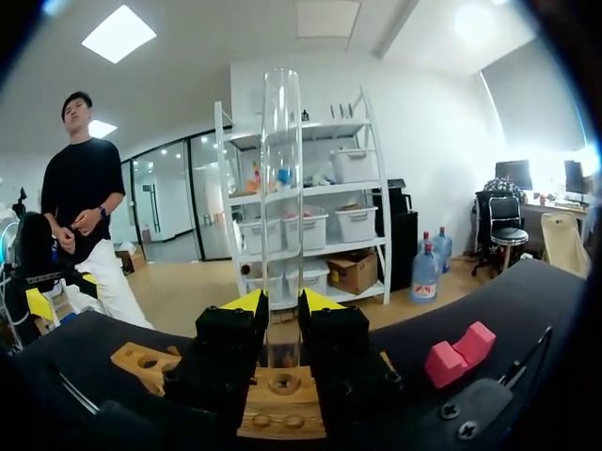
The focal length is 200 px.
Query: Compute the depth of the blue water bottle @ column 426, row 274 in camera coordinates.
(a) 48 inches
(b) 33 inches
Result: a
